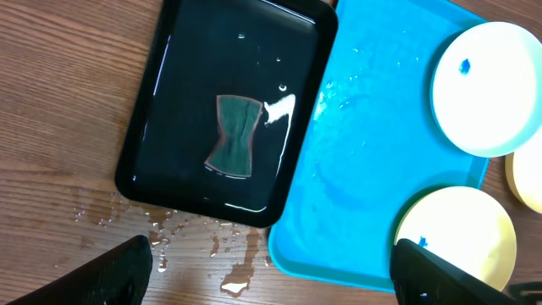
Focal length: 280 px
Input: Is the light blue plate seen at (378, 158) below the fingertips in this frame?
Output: Nope.
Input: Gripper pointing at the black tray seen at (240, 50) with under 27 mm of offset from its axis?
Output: nope
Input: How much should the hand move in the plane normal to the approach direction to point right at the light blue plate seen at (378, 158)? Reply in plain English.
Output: To center the light blue plate seen at (378, 158) on the tool axis, the gripper moves 151 mm right and 104 mm down.
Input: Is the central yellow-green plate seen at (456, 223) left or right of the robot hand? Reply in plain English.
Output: For the central yellow-green plate seen at (456, 223), it's right.
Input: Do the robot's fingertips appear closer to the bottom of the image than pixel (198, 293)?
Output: Nope.
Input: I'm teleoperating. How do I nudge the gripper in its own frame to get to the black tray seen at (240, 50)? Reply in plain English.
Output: The hand-frame displacement from the fingertips to the black tray seen at (240, 50) is 38 mm left, 38 mm up and 279 mm forward.
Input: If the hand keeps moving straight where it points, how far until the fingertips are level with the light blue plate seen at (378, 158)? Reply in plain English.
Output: The light blue plate seen at (378, 158): 274 mm.
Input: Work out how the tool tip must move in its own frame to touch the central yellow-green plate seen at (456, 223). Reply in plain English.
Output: The fingertips will meet the central yellow-green plate seen at (456, 223) after a gripper-frame move of 279 mm right, 205 mm down and 254 mm forward.
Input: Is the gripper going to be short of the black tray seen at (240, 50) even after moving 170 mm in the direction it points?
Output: yep
